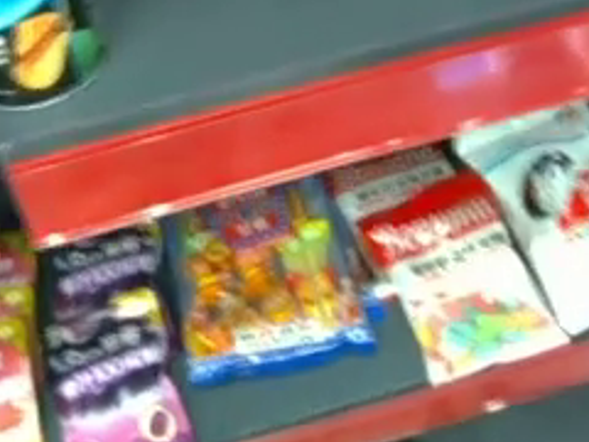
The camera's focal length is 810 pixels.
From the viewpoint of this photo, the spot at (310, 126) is 0.352 m away.
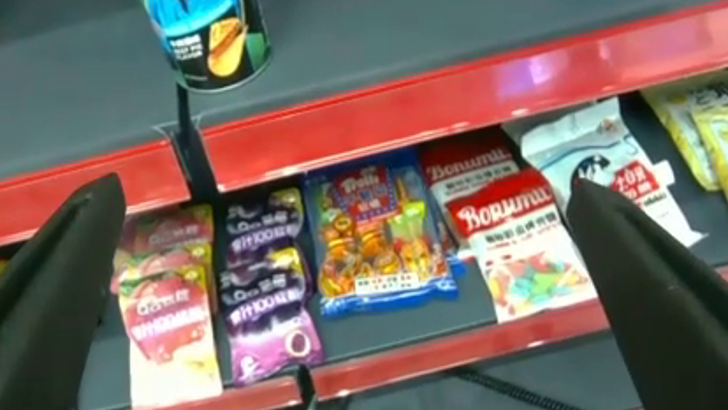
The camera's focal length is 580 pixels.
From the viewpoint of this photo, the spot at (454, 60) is 0.346 m away.
